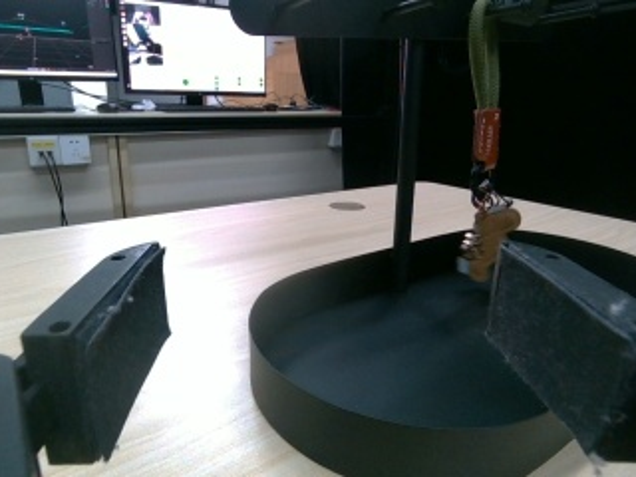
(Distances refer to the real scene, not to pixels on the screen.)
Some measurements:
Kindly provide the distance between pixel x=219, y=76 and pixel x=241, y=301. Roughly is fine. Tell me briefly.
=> Somewhere around 1.7 metres.
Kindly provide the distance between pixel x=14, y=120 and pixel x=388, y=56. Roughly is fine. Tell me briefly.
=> Somewhere around 1.2 metres.
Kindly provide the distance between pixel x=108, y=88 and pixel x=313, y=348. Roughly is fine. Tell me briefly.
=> Somewhere around 1.8 metres.
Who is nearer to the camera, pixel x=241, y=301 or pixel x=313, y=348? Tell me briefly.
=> Pixel x=313, y=348 is in front.
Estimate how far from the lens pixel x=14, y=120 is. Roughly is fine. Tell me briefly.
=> About 1.1 metres.
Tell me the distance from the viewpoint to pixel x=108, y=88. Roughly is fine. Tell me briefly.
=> Roughly 1.7 metres from the viewpoint.
